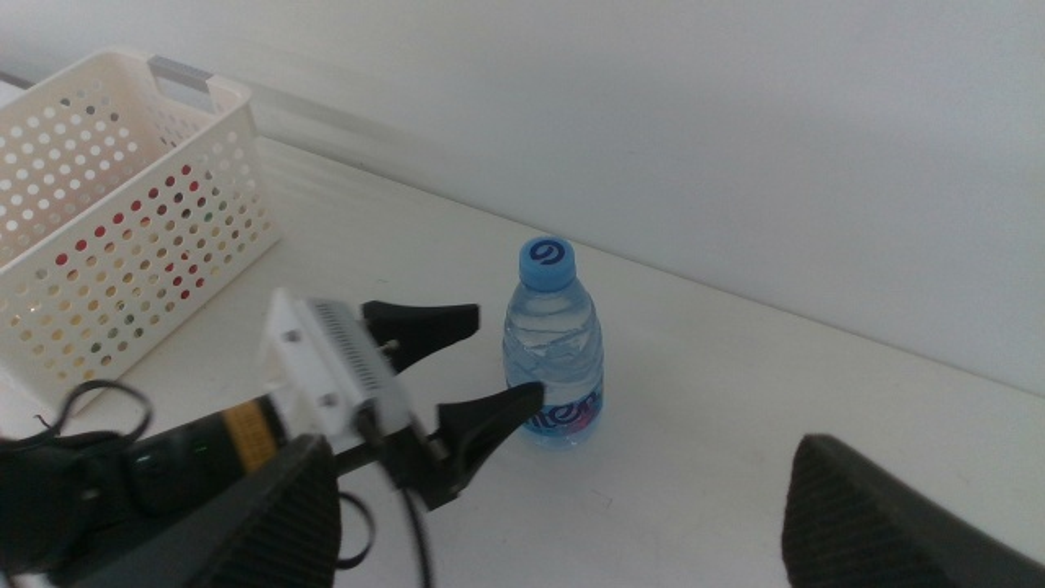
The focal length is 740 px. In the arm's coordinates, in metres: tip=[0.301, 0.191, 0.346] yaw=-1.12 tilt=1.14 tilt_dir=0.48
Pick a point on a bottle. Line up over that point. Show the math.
Bottle: pixel (552, 347)
Spot straight below the gripper: below the image
Gap right in the image ≈ -0.003 m
Gap up in the image ≈ 0.220 m
Image right, in the arm's axes = (cos(yaw), sin(yaw)) = (cos(-1.12), sin(-1.12)) = (0.436, -0.900)
Image up, in the arm's axes = (-sin(yaw), cos(yaw)) = (0.900, 0.436)
Move = gap right × image right + gap up × image up = -0.003 × (0.436, -0.900) + 0.220 × (0.900, 0.436) = (0.197, 0.099) m
Target = tip + move = (0.301, 0.191) + (0.197, 0.099) = (0.498, 0.290) m
Length of the move = √(0.197² + 0.099²) = 0.220 m
Lined up already (within 0.02 m)? 0.220 ≥ 0.02, so no
